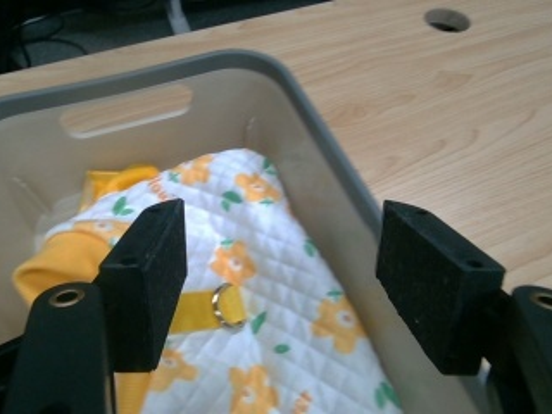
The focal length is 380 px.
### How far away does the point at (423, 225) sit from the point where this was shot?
It's roughly 8.9 cm from the lens.

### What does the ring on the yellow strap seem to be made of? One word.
Metal

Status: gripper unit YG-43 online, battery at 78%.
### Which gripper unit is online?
YG-43

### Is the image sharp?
No, it looks somewhat soft and grainy.

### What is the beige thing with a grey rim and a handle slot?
a plastic storage bin

